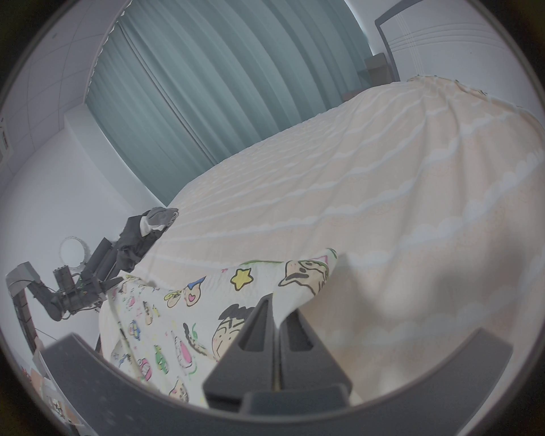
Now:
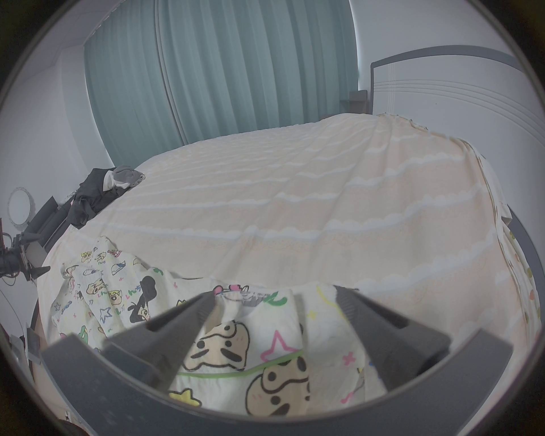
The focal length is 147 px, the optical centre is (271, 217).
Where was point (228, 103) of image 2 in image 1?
[242, 112]
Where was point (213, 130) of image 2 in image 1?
[236, 143]
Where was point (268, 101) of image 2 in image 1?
[281, 98]
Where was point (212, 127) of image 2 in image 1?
[234, 140]
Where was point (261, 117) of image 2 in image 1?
[280, 116]
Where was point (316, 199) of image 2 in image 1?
[355, 266]
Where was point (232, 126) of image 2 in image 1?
[252, 134]
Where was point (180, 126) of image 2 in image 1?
[204, 148]
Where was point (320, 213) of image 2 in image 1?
[359, 299]
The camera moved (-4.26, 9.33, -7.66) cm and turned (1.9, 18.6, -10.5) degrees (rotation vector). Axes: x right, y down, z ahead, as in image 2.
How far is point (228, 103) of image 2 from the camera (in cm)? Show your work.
Match in image 1: (242, 112)
Lens distortion: too large to triangulate
Estimated depth ≈ 108.7 cm
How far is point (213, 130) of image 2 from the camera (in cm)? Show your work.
Match in image 1: (236, 143)
Lens distortion: too large to triangulate
Estimated depth ≈ 127.0 cm
